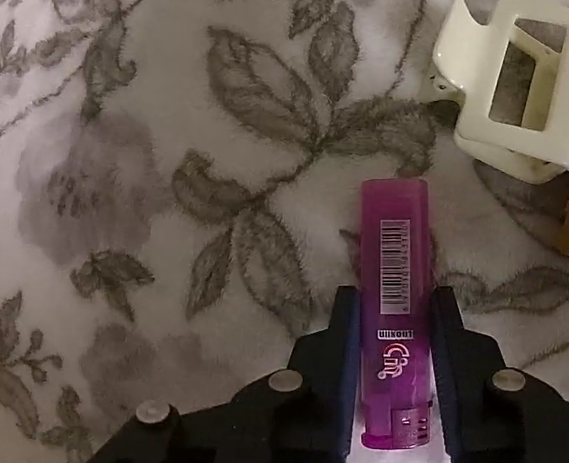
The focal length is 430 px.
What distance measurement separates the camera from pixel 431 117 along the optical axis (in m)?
0.124

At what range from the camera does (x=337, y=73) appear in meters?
0.130

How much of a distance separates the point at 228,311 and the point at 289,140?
0.056 m

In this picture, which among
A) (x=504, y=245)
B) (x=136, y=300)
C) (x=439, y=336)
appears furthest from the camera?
(x=136, y=300)

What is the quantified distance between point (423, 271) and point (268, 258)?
4.6cm

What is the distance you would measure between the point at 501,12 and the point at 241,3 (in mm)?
90

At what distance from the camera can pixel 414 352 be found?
11.0cm

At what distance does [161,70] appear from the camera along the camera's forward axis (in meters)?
0.143

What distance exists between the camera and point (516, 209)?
117 millimetres

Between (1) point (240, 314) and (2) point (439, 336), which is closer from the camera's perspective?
(2) point (439, 336)

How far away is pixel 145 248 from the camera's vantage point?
13.9cm

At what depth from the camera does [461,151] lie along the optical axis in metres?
0.121

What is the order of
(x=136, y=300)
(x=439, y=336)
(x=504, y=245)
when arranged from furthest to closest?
(x=136, y=300) > (x=504, y=245) > (x=439, y=336)

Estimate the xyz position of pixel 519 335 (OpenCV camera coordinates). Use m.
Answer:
(0.070, 0.034, 0.114)

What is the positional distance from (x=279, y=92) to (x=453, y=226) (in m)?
0.069

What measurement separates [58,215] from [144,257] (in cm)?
4.2

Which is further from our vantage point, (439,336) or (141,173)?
(141,173)

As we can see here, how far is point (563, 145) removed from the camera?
0.290 ft

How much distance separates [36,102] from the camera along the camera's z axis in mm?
154

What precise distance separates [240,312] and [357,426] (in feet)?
0.163

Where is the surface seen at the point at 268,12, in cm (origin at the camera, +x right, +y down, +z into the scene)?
(-0.9, -7.5, 13.7)

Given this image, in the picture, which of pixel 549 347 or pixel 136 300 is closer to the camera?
pixel 549 347

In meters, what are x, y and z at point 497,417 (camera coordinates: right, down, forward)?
(0.038, 0.036, 0.068)
